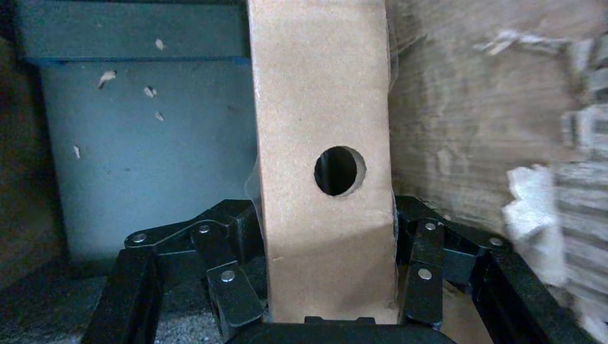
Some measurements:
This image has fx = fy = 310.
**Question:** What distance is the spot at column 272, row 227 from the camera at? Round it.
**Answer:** roughly 11 centimeters

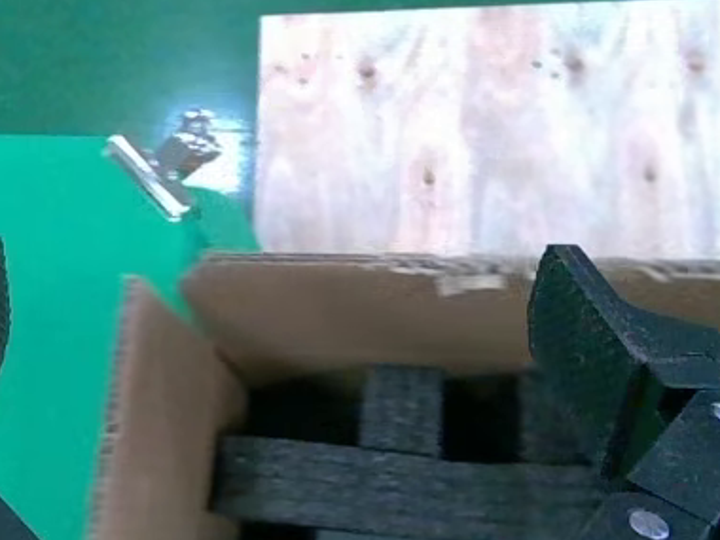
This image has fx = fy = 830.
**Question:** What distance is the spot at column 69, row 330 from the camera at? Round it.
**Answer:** roughly 52 centimeters

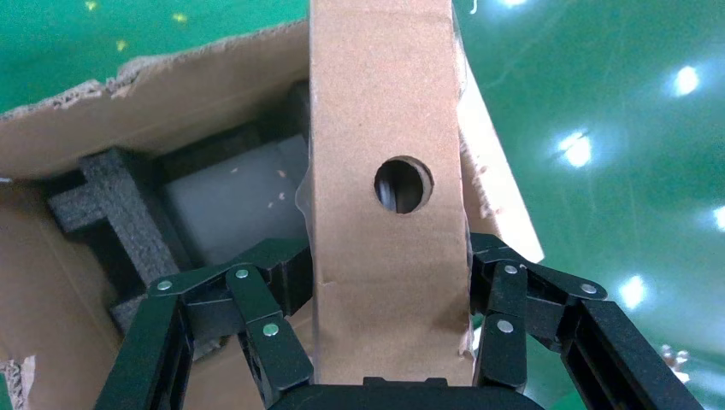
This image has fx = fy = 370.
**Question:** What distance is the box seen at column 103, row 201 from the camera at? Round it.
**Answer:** roughly 40 centimeters

